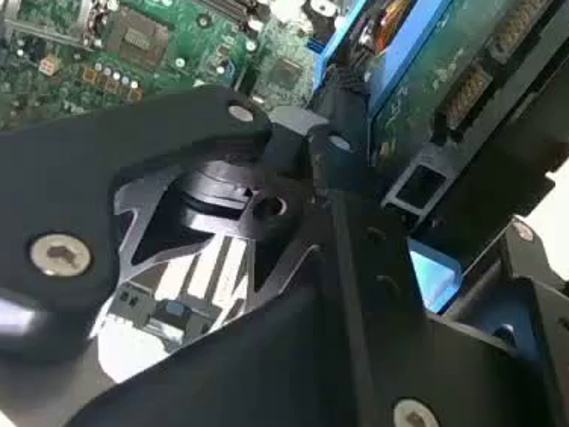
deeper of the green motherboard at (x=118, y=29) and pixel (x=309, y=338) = the green motherboard at (x=118, y=29)
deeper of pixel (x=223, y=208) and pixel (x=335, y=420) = pixel (x=223, y=208)
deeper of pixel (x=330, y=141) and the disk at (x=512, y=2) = pixel (x=330, y=141)
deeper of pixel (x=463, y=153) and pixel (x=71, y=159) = pixel (x=463, y=153)
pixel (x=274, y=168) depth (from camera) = 0.114 metres
